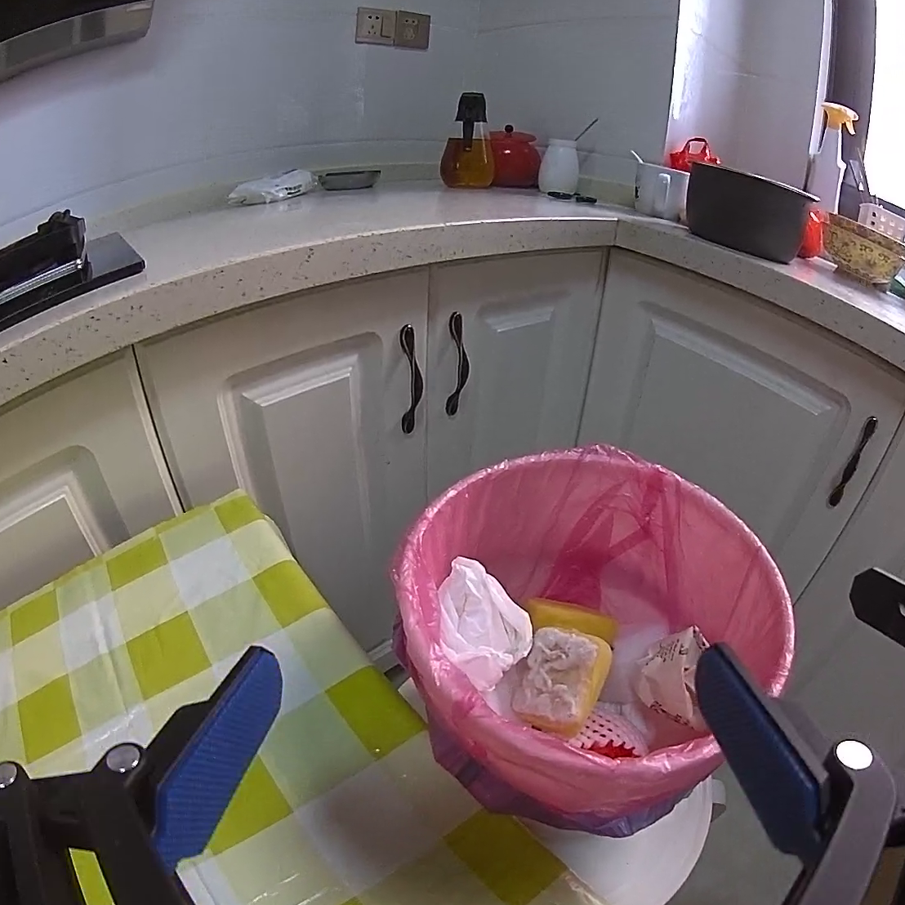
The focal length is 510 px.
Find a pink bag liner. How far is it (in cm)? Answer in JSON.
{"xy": [597, 528], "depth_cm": 39.5}
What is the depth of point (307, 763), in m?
0.246
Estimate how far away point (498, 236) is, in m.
0.463
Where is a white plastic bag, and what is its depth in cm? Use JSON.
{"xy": [483, 627], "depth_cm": 28.4}
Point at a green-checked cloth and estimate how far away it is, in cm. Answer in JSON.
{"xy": [348, 867], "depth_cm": 20.4}
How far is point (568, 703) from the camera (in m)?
0.287
